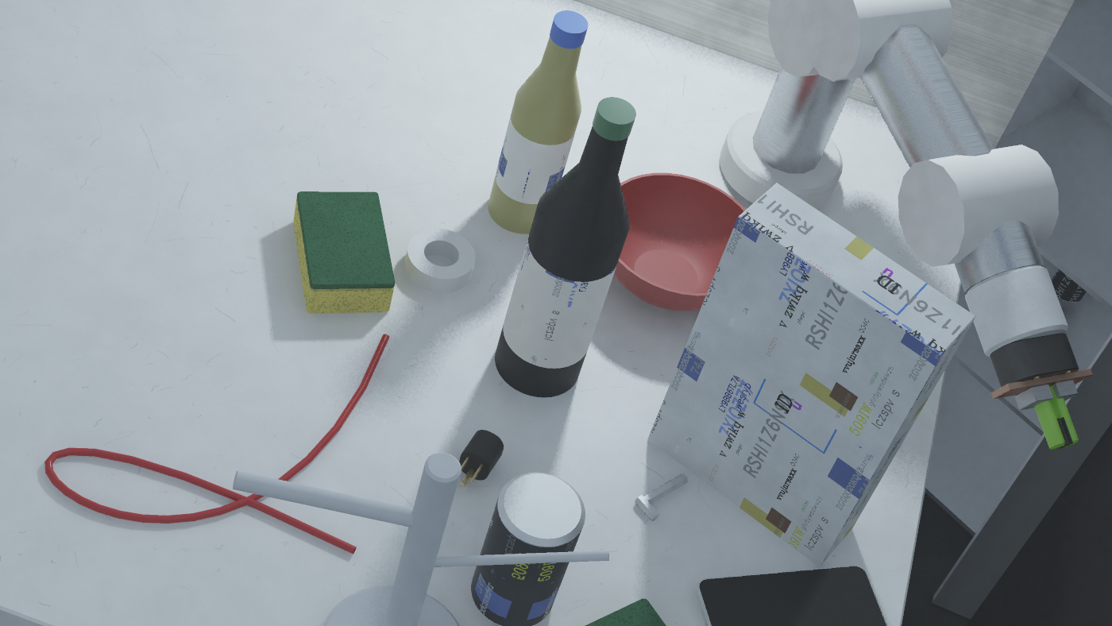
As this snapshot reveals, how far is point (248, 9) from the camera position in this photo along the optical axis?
177.7 centimetres

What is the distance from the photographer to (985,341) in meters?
1.467

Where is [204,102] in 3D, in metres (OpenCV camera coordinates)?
(-0.334, -0.200, 1.676)

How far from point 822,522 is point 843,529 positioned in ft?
0.073

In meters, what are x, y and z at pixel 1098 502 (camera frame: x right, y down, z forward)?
(0.636, 0.222, 2.070)

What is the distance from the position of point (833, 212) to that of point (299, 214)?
54.2 cm

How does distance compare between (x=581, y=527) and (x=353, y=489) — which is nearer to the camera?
(x=581, y=527)

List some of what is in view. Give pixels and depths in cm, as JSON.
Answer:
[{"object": "sponge", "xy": [343, 252], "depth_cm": 153.3}]

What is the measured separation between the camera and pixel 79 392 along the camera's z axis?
4.672 feet

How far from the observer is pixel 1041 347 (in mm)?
1450

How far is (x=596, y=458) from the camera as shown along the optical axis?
149.0 centimetres

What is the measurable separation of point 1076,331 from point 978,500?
0.986ft

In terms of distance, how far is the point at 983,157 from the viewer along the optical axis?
1483 mm

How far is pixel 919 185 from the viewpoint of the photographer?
1.493 meters

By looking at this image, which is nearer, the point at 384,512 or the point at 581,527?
the point at 384,512

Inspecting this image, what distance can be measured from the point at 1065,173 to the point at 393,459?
1.365m

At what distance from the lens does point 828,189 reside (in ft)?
5.688

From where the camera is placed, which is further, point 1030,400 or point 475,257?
point 475,257
